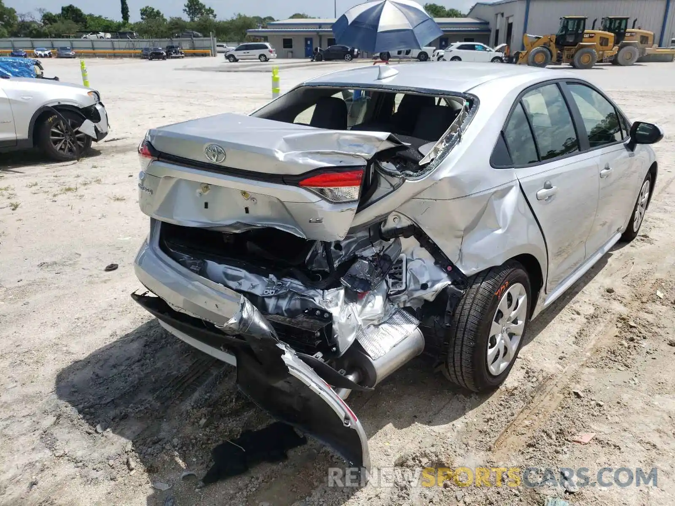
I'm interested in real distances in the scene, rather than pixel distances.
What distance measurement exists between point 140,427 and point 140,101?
1502 cm

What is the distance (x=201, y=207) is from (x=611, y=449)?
2.42 m

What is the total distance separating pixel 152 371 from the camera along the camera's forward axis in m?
3.33

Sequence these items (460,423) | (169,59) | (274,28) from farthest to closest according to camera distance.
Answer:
(274,28)
(169,59)
(460,423)

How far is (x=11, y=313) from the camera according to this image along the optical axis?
4.05 metres

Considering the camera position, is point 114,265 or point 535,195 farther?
point 114,265

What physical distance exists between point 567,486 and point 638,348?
1.51 meters

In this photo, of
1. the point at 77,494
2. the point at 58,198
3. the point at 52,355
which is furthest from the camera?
the point at 58,198

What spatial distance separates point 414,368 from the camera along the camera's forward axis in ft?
11.0

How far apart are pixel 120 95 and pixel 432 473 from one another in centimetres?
1796

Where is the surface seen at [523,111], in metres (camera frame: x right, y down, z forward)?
(1.14, -0.87, 3.22)

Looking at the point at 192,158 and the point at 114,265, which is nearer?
the point at 192,158

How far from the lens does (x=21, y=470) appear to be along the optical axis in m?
2.57

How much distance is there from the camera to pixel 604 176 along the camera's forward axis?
150 inches

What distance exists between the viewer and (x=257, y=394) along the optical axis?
8.36 ft

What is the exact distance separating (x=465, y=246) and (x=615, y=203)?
211 cm

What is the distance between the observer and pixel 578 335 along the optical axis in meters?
3.72

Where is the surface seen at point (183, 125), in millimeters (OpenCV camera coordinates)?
(-853, -710, 2918)

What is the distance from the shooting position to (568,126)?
3.59 meters

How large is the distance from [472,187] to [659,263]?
314cm

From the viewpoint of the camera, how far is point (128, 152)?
31.6 feet

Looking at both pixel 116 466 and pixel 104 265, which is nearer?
pixel 116 466

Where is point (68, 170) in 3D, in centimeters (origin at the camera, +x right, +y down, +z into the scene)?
(-427, -130, 834)
